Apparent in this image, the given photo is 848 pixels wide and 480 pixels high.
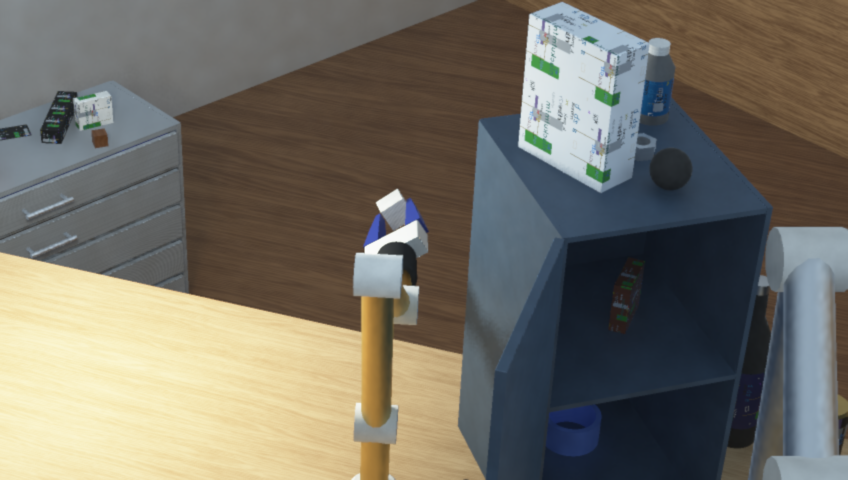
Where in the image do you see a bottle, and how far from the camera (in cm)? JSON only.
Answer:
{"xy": [657, 84], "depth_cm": 224.9}

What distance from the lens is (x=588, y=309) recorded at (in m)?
2.38

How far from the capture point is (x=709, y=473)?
7.852ft

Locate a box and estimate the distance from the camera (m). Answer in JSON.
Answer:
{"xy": [582, 95], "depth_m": 2.086}

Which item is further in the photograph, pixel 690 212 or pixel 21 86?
pixel 21 86

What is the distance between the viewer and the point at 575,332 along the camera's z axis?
233.3cm

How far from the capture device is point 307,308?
410.6 cm

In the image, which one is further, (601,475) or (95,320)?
(95,320)

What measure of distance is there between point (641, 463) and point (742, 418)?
177mm

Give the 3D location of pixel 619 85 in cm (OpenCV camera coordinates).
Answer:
(24.9, -19.7, 204.5)

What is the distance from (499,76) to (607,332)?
2.95 m

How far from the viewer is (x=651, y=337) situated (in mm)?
2330

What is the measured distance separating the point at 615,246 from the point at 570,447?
323 millimetres

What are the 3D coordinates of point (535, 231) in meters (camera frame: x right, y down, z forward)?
(0.147, -0.011, 2.121)

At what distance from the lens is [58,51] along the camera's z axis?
4488 millimetres

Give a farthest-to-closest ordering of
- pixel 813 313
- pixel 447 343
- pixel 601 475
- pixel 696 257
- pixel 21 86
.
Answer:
pixel 21 86, pixel 447 343, pixel 601 475, pixel 696 257, pixel 813 313

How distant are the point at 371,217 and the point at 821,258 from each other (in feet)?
8.24

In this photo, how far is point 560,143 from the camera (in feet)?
7.06

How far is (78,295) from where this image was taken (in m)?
2.84
